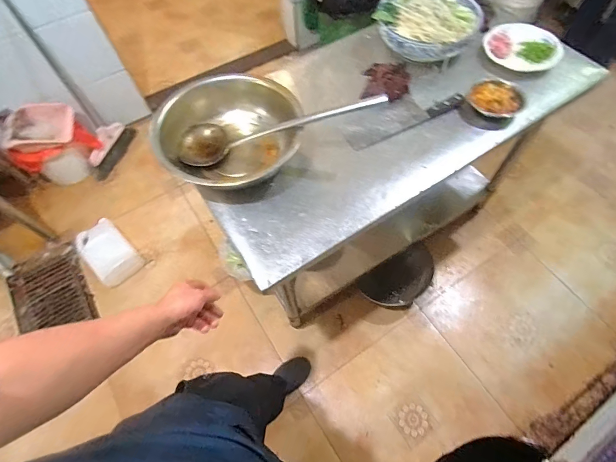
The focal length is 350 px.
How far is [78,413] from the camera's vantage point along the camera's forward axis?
4.278ft

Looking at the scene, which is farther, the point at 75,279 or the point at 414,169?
the point at 75,279

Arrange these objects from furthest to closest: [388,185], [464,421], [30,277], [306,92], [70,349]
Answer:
[30,277] → [464,421] → [306,92] → [388,185] → [70,349]

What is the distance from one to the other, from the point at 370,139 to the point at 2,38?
155.8 centimetres

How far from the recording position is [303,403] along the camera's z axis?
1.38 m

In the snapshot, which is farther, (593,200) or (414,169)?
(593,200)

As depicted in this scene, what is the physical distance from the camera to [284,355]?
144.2 centimetres

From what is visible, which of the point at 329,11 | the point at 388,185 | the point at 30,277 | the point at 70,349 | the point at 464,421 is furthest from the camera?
the point at 329,11

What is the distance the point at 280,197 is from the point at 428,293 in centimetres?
102.3

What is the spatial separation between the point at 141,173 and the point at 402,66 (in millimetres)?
1402

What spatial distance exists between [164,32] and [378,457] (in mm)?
2709

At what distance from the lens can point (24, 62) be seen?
1558 millimetres

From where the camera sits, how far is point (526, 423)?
52.64 inches

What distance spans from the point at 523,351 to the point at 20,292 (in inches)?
85.89

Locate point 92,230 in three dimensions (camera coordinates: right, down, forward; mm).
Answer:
(-956, -4, 1621)

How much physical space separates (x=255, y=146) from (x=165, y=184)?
1.14 meters

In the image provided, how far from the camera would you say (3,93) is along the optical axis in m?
1.58

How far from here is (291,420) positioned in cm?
134.4

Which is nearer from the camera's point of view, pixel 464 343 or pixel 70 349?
pixel 70 349

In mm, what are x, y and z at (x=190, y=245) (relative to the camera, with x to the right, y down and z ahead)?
(-558, 69, 1717)

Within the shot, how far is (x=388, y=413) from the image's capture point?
136.7cm

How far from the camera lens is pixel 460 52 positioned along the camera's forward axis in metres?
1.02

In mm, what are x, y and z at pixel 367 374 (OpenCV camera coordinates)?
(247, 592, 1444)
